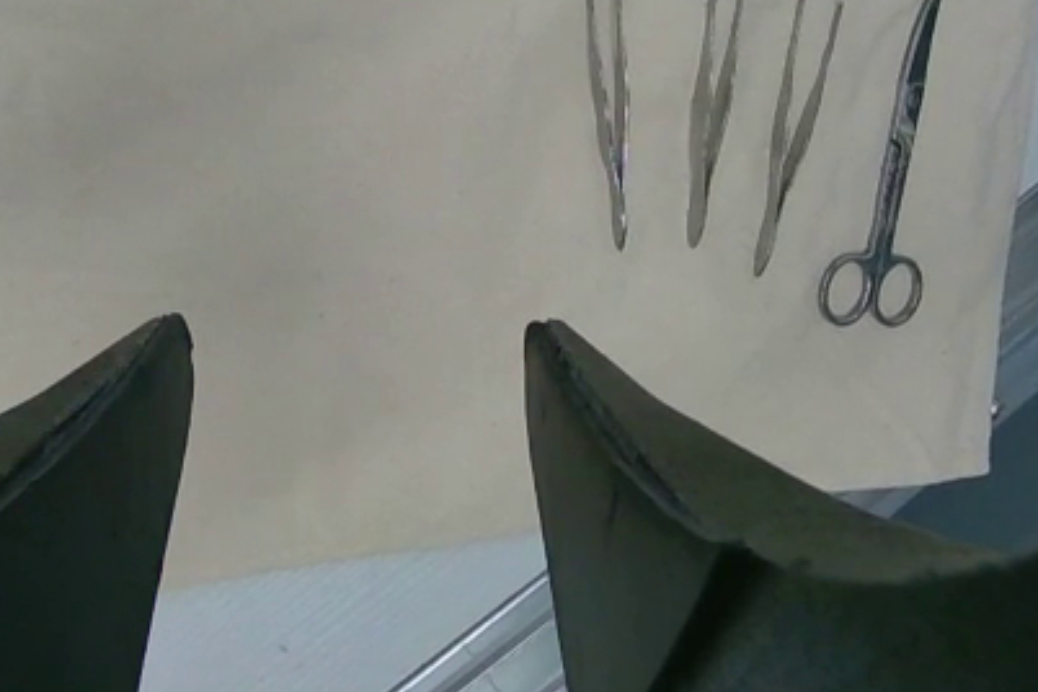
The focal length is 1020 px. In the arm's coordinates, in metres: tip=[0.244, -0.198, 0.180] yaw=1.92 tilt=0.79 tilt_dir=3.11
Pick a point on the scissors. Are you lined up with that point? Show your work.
Scissors: at (879, 259)
Where the gripper would land, going straight down: (191, 191)
Error right in the picture ≈ 0.267 m
Error up in the picture ≈ -0.036 m
Picture right, in the arm's axes = (cos(yaw), sin(yaw)) = (cos(1.92), sin(1.92)) = (-0.342, 0.940)
Picture up, in the arm's axes = (-sin(yaw), cos(yaw)) = (-0.940, -0.342)
Move = error right × picture right + error up × picture up = 0.267 × (-0.342, 0.940) + (-0.036) × (-0.940, -0.342) = (-0.057, 0.263) m
New position = tip + move = (0.244, -0.198) + (-0.057, 0.263) = (0.187, 0.065) m
Distance to move = √((-0.057)² + 0.263²) = 0.269 m
Lined up (within 0.02 m)? 0.269 ≥ 0.02, so no
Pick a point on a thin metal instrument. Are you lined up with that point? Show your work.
Thin metal instrument: at (788, 145)
Where the gripper would land, going straight down: (191, 191)
Error right in the picture ≈ 0.216 m
Error up in the picture ≈ 0.010 m
Picture right, in the arm's axes = (cos(yaw), sin(yaw)) = (cos(1.92), sin(1.92)) = (-0.342, 0.940)
Picture up, in the arm's axes = (-sin(yaw), cos(yaw)) = (-0.940, -0.342)
Move = error right × picture right + error up × picture up = 0.216 × (-0.342, 0.940) + 0.010 × (-0.940, -0.342) = (-0.083, 0.200) m
New position = tip + move = (0.244, -0.198) + (-0.083, 0.200) = (0.161, 0.002) m
Distance to move = √((-0.083)² + 0.200²) = 0.217 m
Lined up (within 0.02 m)? 0.217 ≥ 0.02, so no
